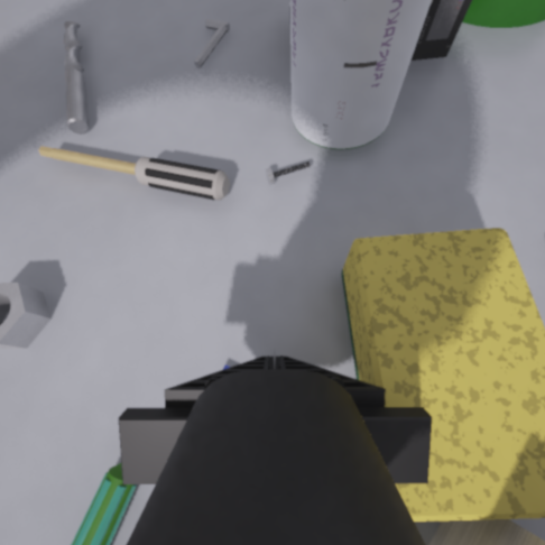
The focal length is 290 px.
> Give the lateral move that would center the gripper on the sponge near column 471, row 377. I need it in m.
Right 0.069 m.
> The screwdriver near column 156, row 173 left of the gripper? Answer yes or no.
Yes.
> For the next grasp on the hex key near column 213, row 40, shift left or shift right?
Left.
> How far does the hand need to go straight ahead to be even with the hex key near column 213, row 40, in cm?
12.3 cm.
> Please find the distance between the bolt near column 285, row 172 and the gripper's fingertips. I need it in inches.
4.6 in.
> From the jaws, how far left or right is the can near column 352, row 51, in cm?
Right 3.6 cm.
